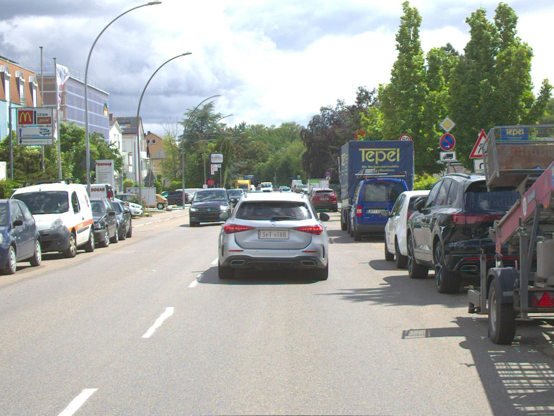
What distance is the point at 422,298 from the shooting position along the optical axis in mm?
16390

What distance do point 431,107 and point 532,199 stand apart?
4880 centimetres

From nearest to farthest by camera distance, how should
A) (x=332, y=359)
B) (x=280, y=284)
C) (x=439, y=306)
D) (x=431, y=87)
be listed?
(x=332, y=359)
(x=439, y=306)
(x=280, y=284)
(x=431, y=87)

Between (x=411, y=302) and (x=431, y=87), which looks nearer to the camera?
(x=411, y=302)

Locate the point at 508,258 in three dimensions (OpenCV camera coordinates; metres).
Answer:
(2.67, 0.58, 13.65)

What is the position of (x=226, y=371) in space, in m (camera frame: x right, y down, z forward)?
(-0.42, 1.35, 9.92)

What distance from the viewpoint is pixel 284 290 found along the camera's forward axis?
17.7m

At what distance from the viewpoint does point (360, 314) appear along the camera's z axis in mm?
14558

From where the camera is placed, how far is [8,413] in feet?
26.6

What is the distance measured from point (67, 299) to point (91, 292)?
96cm

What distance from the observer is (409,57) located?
194ft

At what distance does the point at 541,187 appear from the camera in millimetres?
12945

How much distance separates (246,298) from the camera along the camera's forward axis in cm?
1645

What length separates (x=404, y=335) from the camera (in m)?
12.5

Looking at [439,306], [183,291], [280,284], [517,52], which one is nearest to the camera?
[439,306]

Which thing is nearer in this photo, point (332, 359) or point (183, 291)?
point (332, 359)

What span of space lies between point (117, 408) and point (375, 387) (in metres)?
2.10

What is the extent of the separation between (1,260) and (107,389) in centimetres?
1359

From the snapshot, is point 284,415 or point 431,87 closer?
point 284,415

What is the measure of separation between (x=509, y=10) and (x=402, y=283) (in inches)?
1452

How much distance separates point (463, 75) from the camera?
2050 inches

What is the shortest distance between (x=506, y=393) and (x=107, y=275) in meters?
13.2

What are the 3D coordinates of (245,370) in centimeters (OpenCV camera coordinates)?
(-26, 135, 999)
